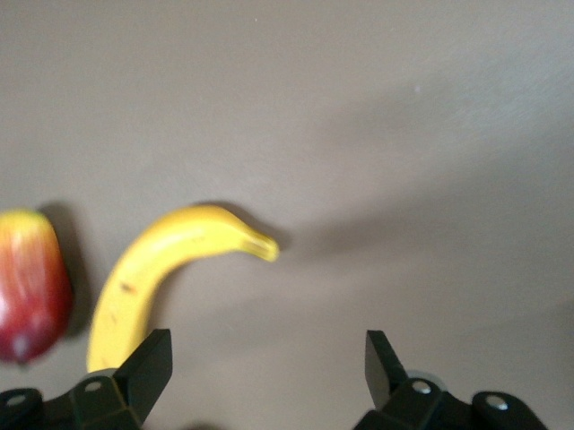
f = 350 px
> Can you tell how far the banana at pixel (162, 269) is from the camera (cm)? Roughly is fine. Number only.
25
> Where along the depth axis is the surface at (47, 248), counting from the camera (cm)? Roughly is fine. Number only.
26
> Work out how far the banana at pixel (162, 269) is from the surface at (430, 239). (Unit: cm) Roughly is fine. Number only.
20
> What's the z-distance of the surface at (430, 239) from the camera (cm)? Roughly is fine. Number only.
26
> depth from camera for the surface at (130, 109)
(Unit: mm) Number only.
270
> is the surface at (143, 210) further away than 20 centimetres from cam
yes
